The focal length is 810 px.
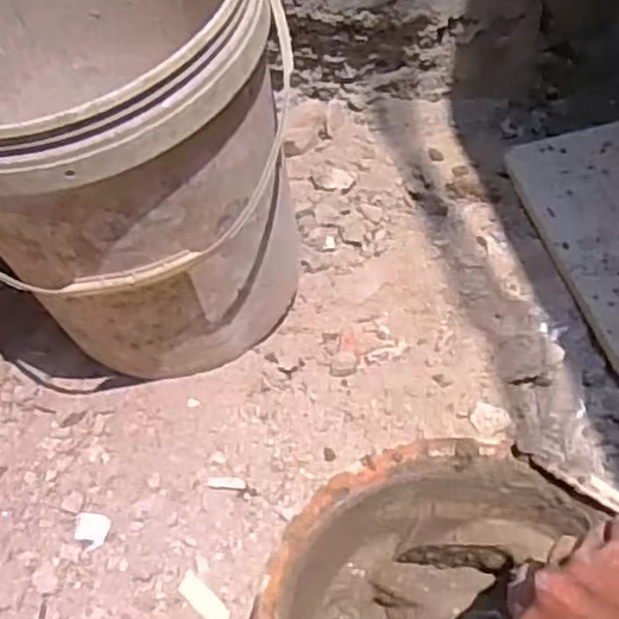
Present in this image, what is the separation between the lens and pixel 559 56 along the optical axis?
99.9cm

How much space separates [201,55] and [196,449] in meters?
0.368

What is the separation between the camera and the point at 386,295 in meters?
0.884

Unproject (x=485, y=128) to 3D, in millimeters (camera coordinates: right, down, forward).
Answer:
(225, -232, 1034)

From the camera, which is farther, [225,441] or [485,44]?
[485,44]

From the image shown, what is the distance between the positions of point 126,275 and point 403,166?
0.463 m

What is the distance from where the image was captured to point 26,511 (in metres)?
0.718

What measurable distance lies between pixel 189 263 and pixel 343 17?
1.514 feet

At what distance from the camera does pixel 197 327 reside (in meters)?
0.734

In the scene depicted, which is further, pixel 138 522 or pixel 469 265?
pixel 469 265

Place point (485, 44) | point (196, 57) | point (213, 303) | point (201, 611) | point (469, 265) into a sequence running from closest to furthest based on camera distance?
point (196, 57)
point (201, 611)
point (213, 303)
point (469, 265)
point (485, 44)

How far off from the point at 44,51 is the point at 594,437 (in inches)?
25.04

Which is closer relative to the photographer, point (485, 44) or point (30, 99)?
point (30, 99)

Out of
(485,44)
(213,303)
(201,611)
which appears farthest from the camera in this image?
(485,44)

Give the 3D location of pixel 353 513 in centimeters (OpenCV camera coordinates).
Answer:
(2.9, 13.7, 55.4)

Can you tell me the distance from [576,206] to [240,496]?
498mm

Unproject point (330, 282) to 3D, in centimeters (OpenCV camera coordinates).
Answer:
(2.3, -3.1, 89.8)

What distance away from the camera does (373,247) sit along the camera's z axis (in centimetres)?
92.0

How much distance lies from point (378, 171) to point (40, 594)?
0.592 meters

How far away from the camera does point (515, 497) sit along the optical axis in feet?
1.841

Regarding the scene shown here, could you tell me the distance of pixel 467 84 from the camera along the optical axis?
3.398ft

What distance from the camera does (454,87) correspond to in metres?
1.035

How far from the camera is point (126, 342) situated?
74.1 centimetres
